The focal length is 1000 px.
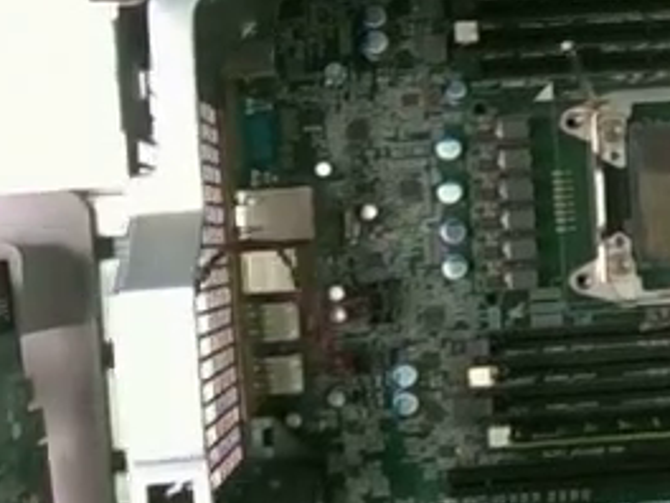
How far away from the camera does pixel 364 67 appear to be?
13.91 inches

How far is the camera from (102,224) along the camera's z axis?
38.4 centimetres

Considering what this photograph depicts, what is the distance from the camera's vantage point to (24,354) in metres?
0.382

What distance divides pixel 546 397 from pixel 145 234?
0.583ft

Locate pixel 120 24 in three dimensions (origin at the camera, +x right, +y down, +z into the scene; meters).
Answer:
(-0.046, -0.049, 0.224)

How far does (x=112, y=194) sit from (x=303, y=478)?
13.0 centimetres

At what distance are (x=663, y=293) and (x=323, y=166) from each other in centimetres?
12.7

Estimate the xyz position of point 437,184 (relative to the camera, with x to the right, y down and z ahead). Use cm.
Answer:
(3.6, -2.3, 34.8)

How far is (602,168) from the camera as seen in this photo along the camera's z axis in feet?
1.126

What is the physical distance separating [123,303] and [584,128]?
0.642 ft

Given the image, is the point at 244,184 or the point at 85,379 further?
the point at 85,379

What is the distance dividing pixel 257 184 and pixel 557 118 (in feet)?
0.350

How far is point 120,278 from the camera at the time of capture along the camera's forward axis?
0.693 ft

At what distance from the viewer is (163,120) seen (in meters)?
0.223

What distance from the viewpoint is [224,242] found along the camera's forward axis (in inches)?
12.32

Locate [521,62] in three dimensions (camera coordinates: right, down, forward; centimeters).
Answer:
(6.5, -6.6, 34.5)

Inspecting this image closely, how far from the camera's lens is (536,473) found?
343 mm

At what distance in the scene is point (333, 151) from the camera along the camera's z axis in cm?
35.4

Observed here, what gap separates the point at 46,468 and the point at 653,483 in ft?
0.703
